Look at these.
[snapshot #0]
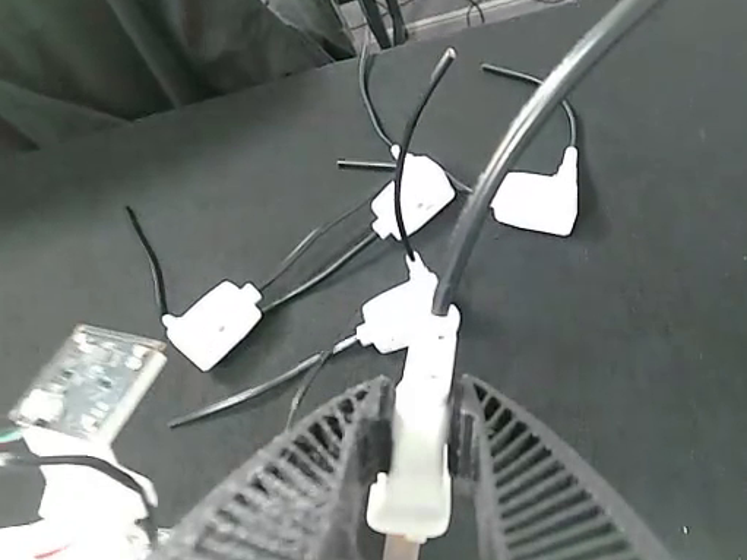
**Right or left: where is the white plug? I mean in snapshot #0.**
left

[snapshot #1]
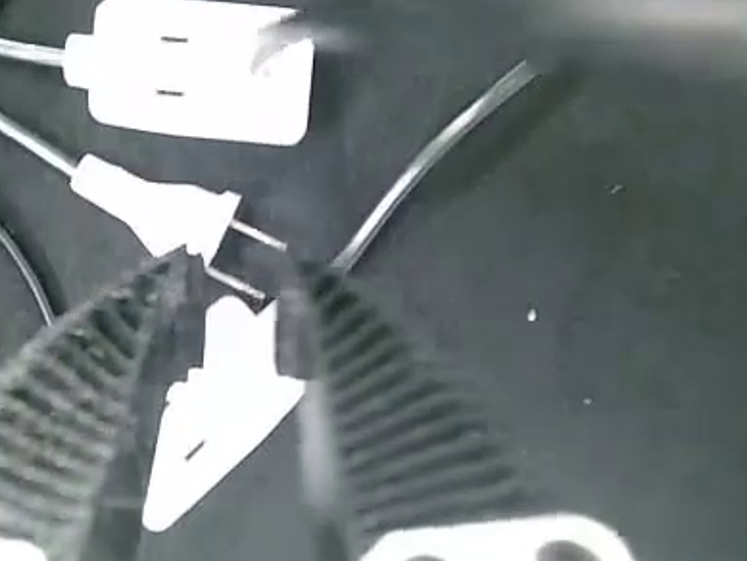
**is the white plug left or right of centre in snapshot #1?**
left

